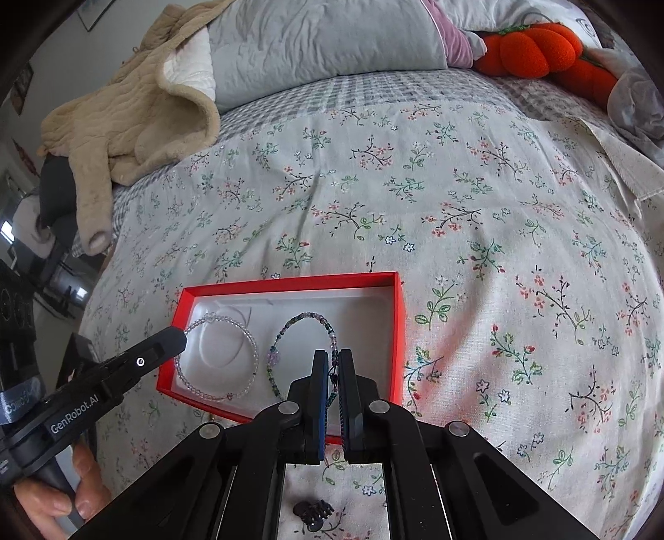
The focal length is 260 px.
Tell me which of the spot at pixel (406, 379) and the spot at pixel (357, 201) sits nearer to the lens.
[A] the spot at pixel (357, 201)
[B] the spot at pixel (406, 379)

[B]

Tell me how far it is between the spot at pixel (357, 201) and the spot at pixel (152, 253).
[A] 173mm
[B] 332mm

[B]

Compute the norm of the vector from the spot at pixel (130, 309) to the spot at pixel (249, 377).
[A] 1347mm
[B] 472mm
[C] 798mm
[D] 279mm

[D]

